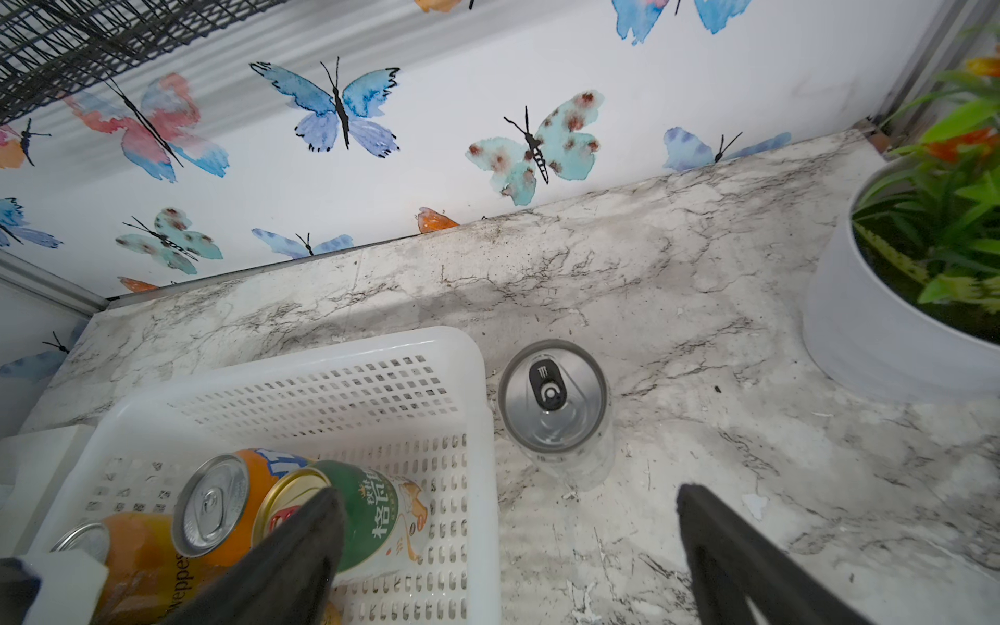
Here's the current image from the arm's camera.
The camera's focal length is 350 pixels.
Prompt: To get my fingers lined up with the silver can located at (552,400), which way and how far do I move sideways?
Response: right 0.9 in

Prompt: What's the forward offset of the silver can located at (552,400) from the fingertips along the tool axis?
Response: 2.8 in

